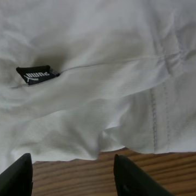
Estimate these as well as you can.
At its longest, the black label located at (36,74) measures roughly 2.2cm.
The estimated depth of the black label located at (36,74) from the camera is 10.0cm.
